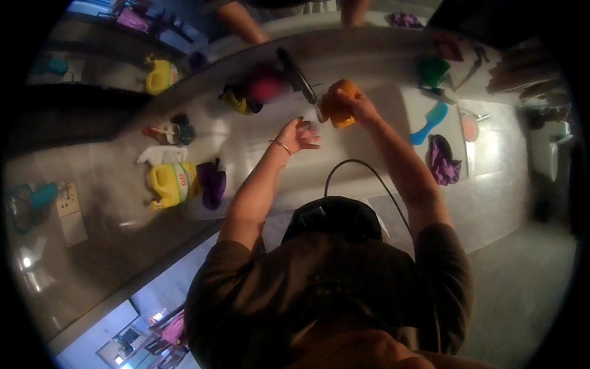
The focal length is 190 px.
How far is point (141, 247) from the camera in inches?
19.69

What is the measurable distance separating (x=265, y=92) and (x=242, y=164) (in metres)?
0.308

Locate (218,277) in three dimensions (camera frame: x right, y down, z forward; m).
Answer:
(-0.104, 0.118, 0.224)

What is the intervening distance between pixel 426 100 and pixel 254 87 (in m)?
0.577

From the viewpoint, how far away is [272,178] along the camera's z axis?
452mm

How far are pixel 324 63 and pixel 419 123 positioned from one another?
0.364 m

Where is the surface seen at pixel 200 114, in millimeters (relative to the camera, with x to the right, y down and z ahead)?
(-360, -293, 619)

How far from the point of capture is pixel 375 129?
39.2cm

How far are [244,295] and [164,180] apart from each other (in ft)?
1.646

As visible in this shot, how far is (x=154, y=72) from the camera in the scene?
43.4 centimetres

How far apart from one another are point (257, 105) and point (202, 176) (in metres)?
0.332

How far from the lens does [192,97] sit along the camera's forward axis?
0.592 m

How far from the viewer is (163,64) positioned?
1.497ft

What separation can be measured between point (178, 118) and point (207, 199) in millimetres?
346

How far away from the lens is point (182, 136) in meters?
0.600

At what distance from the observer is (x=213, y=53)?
1.726ft

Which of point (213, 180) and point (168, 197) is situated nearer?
point (168, 197)

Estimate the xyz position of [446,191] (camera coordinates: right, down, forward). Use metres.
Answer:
(1.477, 0.003, 1.389)

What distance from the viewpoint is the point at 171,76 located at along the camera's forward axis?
1.611 ft
